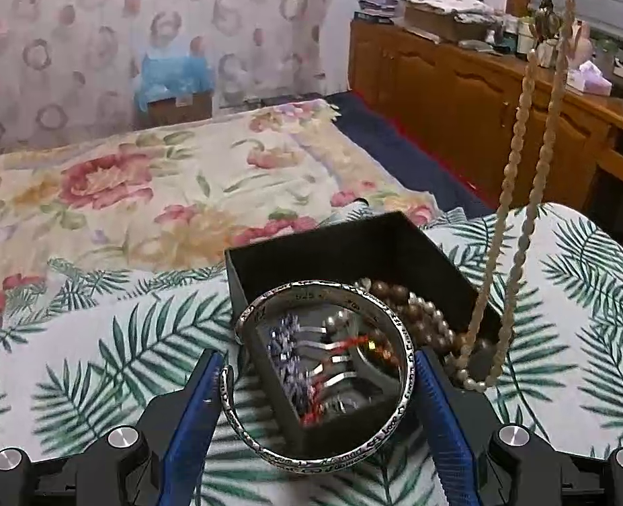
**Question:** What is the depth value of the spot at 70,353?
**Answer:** 24.4 centimetres.

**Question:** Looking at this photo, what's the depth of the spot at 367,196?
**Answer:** 95.5 centimetres.

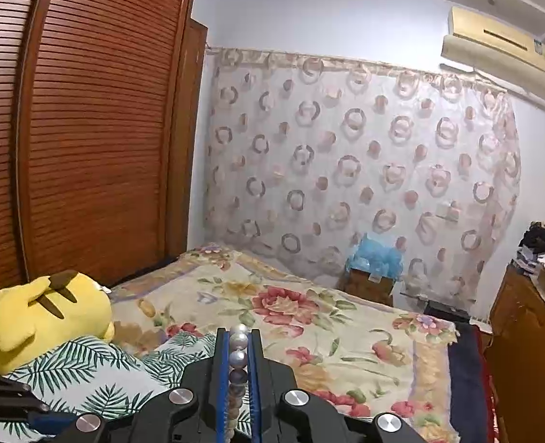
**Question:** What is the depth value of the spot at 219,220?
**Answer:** 237.6 centimetres.

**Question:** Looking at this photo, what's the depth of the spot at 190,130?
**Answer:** 212.5 centimetres.

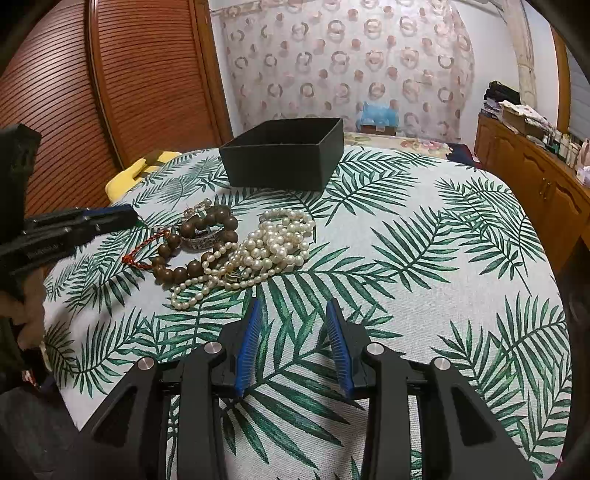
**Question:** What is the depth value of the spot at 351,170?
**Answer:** 27.6 centimetres.

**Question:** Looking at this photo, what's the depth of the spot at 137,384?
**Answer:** 5.1 centimetres.

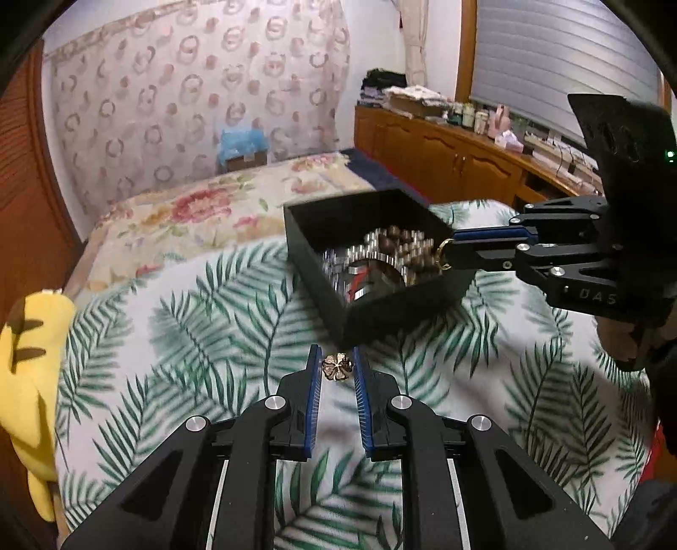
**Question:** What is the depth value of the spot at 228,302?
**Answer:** 21.6 centimetres.

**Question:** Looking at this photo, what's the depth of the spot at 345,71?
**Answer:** 154.9 centimetres.

